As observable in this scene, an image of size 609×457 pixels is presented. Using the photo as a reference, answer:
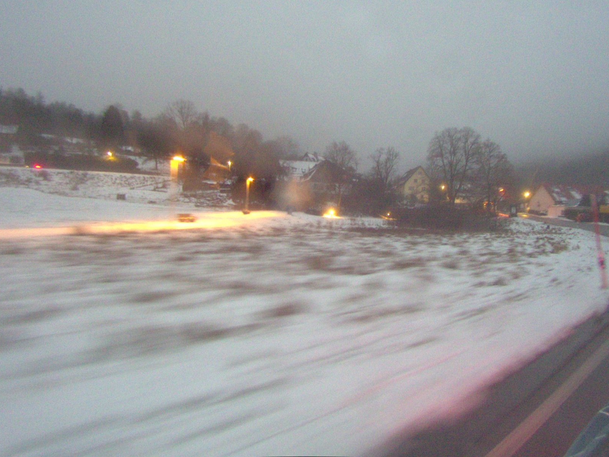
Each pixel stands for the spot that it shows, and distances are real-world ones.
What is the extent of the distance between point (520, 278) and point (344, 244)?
794 cm

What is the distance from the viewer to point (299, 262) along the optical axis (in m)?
10.4

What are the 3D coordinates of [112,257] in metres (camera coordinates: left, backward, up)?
(5.16, -10.21, -0.75)

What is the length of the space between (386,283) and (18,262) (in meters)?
8.14

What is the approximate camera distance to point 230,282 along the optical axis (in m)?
6.97

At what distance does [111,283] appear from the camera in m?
6.75

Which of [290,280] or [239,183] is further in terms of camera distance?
[239,183]

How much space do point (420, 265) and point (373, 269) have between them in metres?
2.01

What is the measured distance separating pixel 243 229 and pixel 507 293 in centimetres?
2034

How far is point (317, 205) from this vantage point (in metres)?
70.1

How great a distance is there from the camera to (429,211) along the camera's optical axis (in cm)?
6285

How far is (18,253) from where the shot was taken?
1024cm

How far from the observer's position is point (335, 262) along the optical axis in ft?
35.3

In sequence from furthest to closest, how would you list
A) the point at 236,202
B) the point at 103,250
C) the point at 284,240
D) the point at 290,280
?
the point at 236,202 → the point at 284,240 → the point at 103,250 → the point at 290,280

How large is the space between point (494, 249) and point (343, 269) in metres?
9.48

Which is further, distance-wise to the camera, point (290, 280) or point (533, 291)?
point (533, 291)

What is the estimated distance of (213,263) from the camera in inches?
366

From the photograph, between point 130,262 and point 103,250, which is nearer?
point 130,262

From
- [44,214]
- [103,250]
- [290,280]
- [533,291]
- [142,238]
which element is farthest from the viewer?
[44,214]

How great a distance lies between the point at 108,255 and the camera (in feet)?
34.1

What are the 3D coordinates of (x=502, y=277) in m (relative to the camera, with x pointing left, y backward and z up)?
(-4.97, -9.42, -1.18)

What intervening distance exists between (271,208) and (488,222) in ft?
119

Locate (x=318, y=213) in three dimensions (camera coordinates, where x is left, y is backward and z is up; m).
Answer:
(-2.48, -69.33, 2.76)
